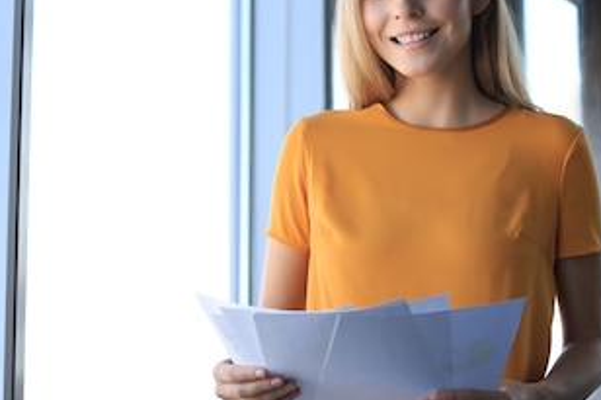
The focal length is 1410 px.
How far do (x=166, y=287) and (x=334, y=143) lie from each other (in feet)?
3.71

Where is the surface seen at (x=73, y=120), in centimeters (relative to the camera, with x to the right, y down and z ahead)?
(-45, -16, 279)

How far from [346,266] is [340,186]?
13 cm

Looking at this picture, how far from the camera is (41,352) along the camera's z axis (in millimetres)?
2643

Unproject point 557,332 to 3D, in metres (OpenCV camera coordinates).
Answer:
(0.78, 0.40, 4.27)

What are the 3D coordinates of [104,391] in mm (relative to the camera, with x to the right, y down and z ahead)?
(-395, 385, 2821)

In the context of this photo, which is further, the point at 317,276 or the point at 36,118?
the point at 36,118

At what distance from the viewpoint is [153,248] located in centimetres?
303

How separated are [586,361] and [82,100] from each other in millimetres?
1268

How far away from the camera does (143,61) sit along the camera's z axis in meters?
3.06

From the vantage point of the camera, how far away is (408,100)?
212 centimetres

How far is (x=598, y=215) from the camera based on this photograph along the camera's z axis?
207 cm

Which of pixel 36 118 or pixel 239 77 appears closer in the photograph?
pixel 36 118

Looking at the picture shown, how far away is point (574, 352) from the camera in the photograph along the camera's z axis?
200 cm

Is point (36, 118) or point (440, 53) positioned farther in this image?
point (36, 118)

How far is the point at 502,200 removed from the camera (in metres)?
1.96

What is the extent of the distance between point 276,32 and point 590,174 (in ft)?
5.37

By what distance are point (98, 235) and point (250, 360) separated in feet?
3.82

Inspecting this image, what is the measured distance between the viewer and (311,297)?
2007mm

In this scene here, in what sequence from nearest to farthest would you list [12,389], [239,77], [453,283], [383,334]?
[383,334] < [453,283] < [12,389] < [239,77]

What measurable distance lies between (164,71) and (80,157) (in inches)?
16.2

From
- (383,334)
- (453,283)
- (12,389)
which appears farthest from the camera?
(12,389)

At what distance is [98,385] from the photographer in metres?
2.80
